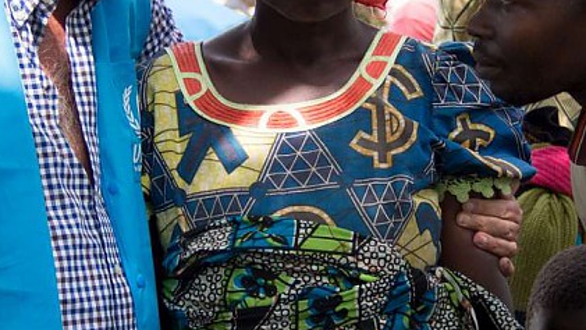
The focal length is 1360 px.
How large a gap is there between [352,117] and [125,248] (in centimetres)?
47

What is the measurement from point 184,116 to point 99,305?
1.33 ft

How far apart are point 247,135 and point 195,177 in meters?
0.12

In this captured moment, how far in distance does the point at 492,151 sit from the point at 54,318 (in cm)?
85

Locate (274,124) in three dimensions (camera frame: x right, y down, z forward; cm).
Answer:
(-3, -7, 249)

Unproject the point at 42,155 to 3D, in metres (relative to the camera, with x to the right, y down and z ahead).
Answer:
(-0.43, -0.02, 2.33)

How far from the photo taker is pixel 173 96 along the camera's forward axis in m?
2.58

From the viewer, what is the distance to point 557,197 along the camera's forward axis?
318cm

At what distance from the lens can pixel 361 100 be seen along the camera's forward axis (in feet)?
8.21

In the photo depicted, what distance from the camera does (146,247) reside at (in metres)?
2.46

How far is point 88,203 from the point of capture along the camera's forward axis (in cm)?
240

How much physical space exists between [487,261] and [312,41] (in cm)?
53

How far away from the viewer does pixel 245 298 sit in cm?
239

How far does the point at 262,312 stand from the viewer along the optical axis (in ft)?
7.85

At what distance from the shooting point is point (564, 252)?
2.98 meters

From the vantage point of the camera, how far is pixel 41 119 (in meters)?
2.35

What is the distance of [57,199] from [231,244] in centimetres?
31

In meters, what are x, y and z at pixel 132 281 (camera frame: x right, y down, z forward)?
(-0.28, 0.20, 2.41)
